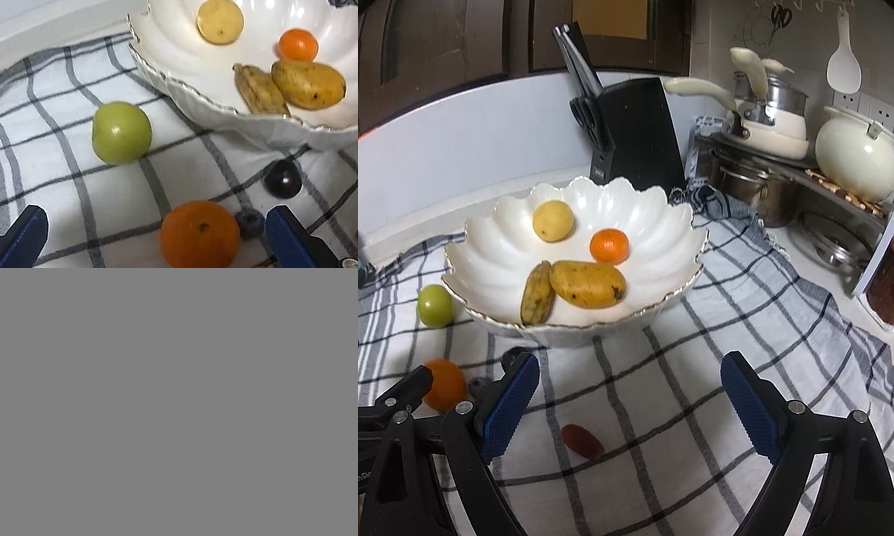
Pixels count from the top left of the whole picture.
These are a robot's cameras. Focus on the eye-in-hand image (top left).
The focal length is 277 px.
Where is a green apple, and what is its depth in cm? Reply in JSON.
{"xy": [121, 132], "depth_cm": 19.5}
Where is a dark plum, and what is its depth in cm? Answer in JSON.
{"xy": [283, 178], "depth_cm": 17.7}
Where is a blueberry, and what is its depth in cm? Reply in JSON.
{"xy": [249, 224], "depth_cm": 16.4}
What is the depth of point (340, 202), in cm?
17.5
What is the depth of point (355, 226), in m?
0.159
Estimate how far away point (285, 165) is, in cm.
18.1
